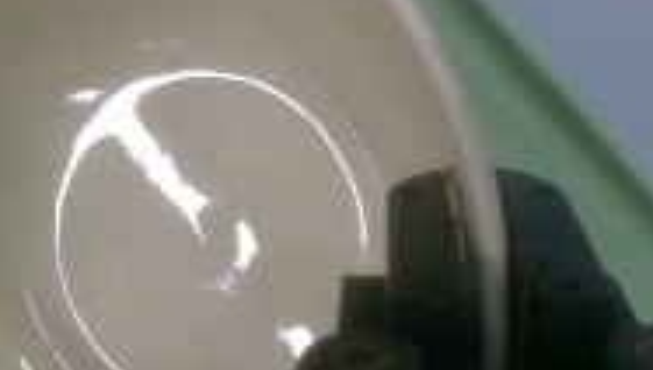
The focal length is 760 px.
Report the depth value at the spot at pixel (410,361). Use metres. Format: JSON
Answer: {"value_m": 0.069}
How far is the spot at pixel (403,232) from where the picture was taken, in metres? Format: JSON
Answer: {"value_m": 0.086}
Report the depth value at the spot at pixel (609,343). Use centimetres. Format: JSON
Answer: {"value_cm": 6.8}
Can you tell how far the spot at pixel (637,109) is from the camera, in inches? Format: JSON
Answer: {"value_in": 6.7}
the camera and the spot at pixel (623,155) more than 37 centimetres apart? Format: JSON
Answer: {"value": false}
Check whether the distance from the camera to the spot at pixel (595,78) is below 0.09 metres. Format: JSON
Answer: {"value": false}
